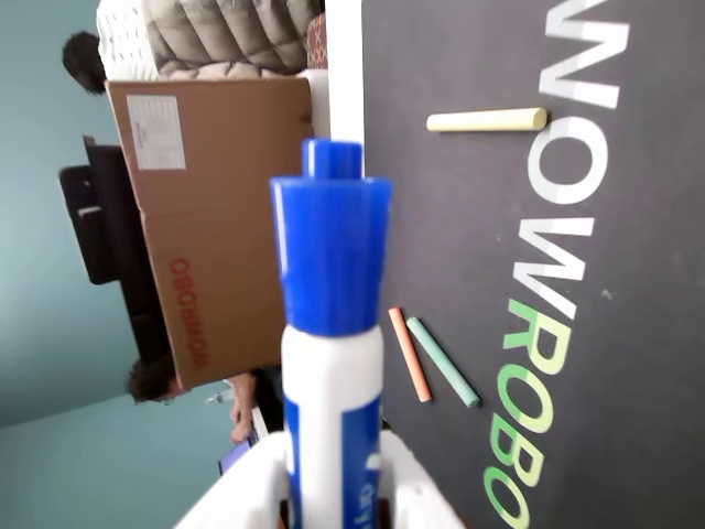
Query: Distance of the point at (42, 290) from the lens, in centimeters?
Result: 241.3
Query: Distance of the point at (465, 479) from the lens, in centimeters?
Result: 29.3
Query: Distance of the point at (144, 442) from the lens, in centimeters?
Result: 265.1
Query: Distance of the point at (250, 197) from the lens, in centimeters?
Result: 46.8
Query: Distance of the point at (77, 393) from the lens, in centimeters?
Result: 279.9
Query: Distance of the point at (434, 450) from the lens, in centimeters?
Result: 32.6
